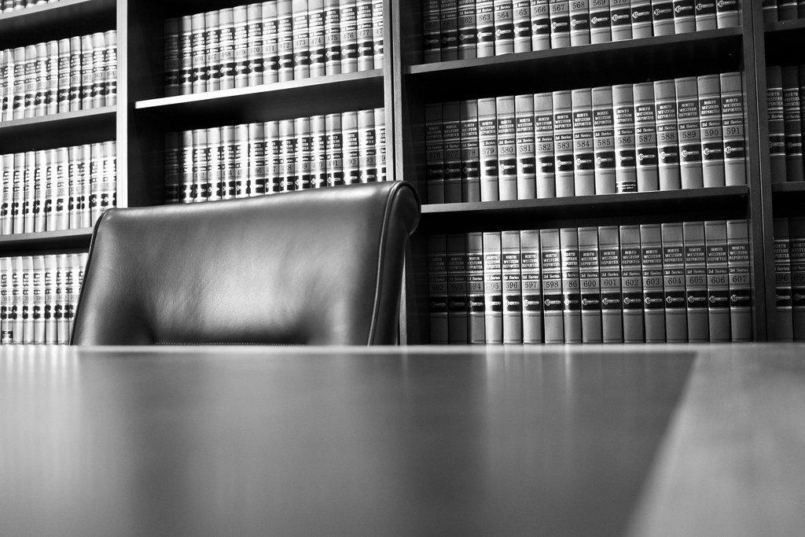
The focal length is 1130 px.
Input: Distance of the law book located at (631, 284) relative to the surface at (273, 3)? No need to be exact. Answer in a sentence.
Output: The law book located at (631, 284) lies at a distance from the surface at (273, 3) of about 3 feet.
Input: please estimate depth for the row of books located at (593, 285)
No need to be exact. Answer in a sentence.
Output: The camera is separated from the row of books located at (593, 285) by 8 feet.
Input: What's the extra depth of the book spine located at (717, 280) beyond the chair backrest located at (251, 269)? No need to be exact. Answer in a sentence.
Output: Relative to the chair backrest located at (251, 269), the book spine located at (717, 280) is further back by 2 feet.
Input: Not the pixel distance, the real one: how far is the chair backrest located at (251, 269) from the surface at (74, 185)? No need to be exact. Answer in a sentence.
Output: The Euclidean distance from the chair backrest located at (251, 269) to the surface at (74, 185) measures 4 feet.
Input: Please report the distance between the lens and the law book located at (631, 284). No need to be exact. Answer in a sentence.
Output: Relative to the camera, the law book located at (631, 284) sits at a depth of 8 feet.
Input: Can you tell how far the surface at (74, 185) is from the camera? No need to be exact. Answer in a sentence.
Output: The surface at (74, 185) appears at a camera distance of 9 feet.
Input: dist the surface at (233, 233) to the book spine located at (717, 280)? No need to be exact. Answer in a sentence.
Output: The actual distance between the surface at (233, 233) and the book spine located at (717, 280) is close to 4 feet.
